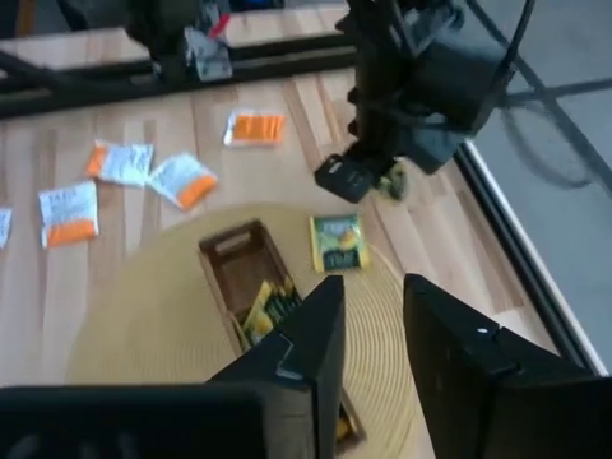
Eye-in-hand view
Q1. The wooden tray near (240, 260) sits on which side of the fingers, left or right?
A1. left

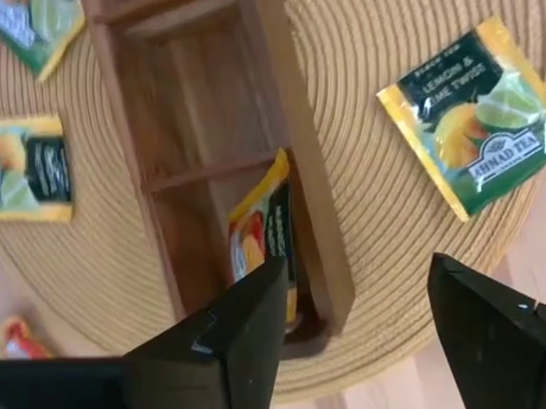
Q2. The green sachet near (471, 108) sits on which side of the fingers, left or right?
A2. right

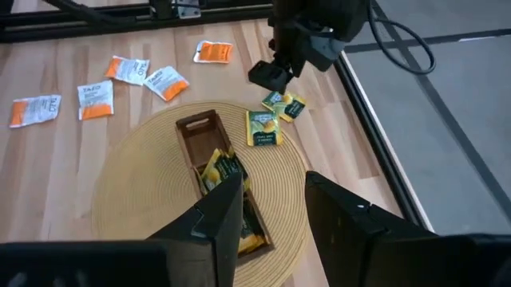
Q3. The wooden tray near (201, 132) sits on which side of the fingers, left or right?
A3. left

